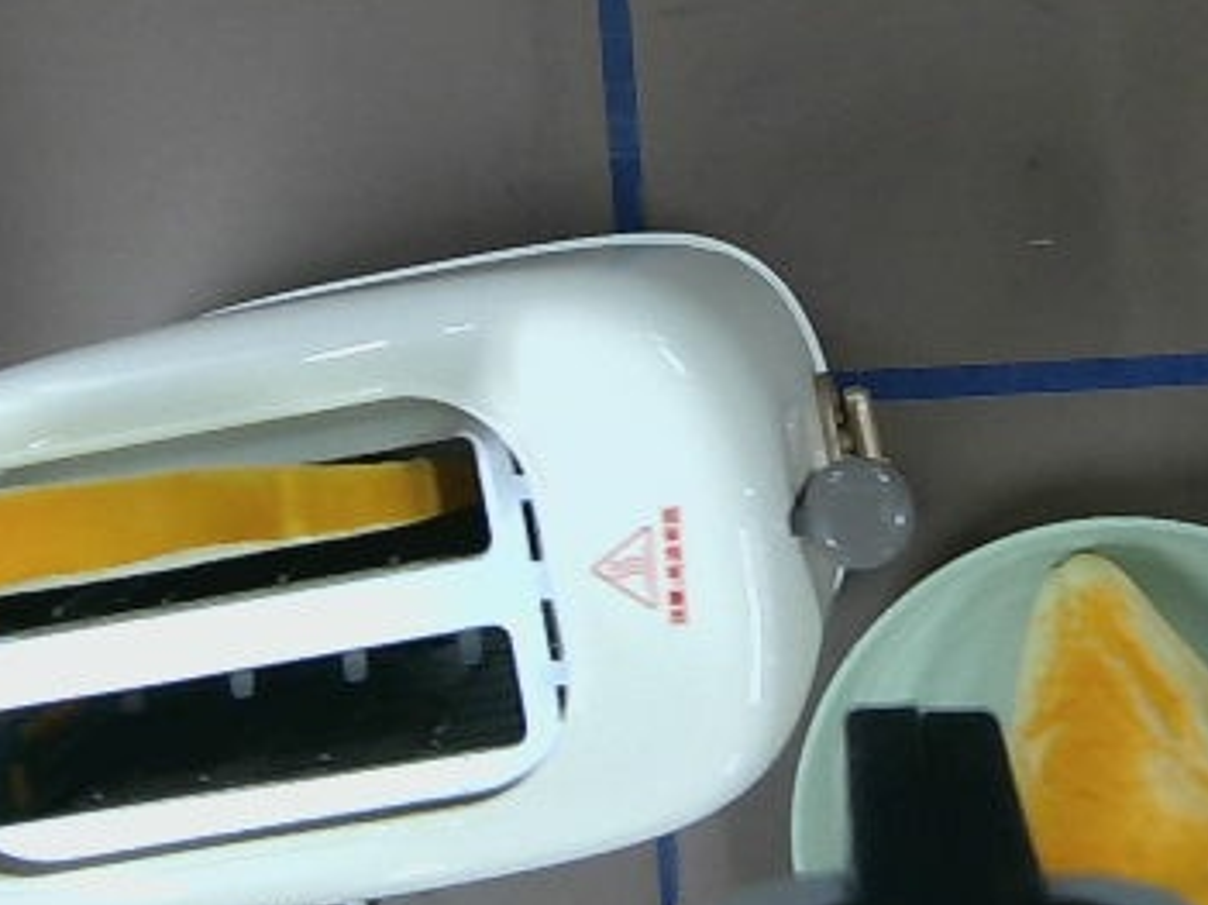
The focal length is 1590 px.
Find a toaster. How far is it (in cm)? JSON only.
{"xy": [538, 676], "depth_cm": 34.3}
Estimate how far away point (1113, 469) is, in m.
0.498
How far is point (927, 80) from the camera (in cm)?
48.8
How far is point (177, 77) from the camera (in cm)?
49.8
